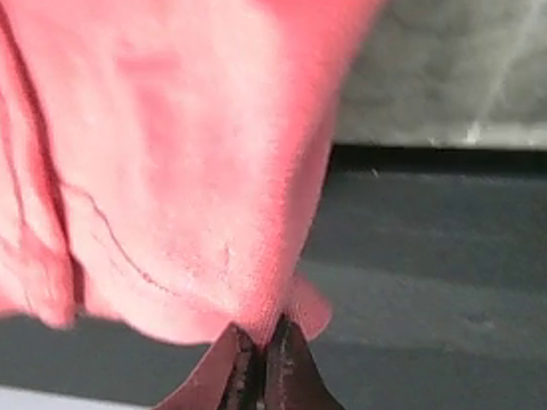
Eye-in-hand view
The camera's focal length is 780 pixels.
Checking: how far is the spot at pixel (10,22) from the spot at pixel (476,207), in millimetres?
124 mm or so.
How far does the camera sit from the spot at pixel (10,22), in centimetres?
Maybe 19.6 cm.
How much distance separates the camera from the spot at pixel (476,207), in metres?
The camera is 0.194 m from the spot at pixel (476,207).
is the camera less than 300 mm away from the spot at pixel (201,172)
Yes
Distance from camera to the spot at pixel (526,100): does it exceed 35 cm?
No
